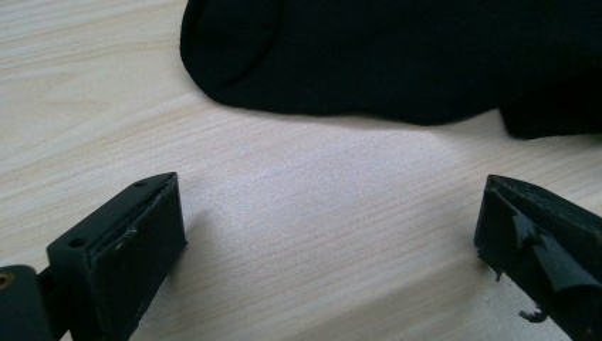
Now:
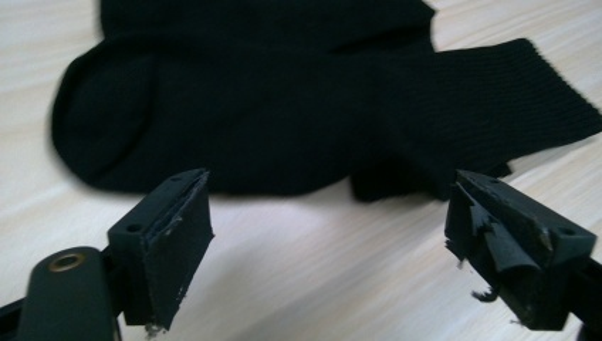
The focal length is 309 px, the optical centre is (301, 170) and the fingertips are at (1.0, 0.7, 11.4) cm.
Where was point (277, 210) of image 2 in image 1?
[414, 140]
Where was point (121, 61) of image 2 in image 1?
out of view
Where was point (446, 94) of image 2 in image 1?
out of view
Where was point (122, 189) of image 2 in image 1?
[246, 106]
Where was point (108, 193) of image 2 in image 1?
[231, 109]
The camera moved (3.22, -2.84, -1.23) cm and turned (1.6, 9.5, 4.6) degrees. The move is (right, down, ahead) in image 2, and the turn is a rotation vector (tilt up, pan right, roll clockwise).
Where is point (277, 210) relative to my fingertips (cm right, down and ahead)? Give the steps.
Same point in image 1: (414, 140)
Lens distortion: small
Without the rotation = (414, 140) rotated by (-1.6, -9.5, -4.6) degrees = (356, 143)
Parallax in x = 356 - 277 = 79 px
Pixels from centre = 356 - 301 = 55 px
Depth = (focal length · move right - pixels from centre · move ahead) / parallax = (309 · 3.22 - 55 · (-1.23)) / 79 = (994.98 - (-67.65)) / 79 = 1062.63 / 79 = 13.5 cm
Right of the camera = (x - centre x) · depth / focal length = (277 - 301) · 13.5 / 309 = -1.0 cm
Down from the camera = (y - centre y) · depth / focal length = (210 - 170) · 13.5 / 309 = 1.7 cm
From the fingertips = (right, down, depth) - fingertips = (-1.0, 1.7, 13.5) - (1.0, 0.7, 11.4) = (-2.0, 1.0, 2.1) cm
If I closed now, would that point be between the fingertips? no
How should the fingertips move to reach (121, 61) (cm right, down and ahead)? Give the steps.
Same point in image 1: out of view, so can't triangulate
Estimated depth ≈ 15.4 cm
Right of the camera = (x - centre x) · depth / focal length = (121 - 301) · 15.4 / 309 = -9.0 cm
Down from the camera = (y - centre y) · depth / focal length = (61 - 170) · 15.4 / 309 = -5.4 cm
From the fingertips = (right, down, depth) - fingertips = (-9.0, -5.4, 15.4) - (1.0, 0.7, 11.4) = (-10.0, -6.1, 4.0) cm
If I closed now, would that point be between the fingertips? no
